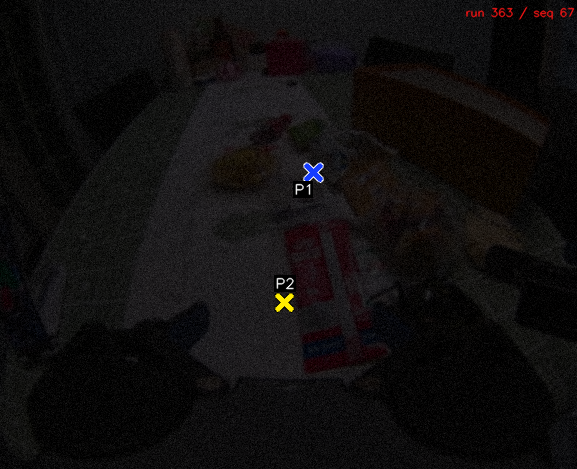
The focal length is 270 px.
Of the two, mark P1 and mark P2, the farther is mark P1.
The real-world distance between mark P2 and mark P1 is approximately 18.1 centimetres.
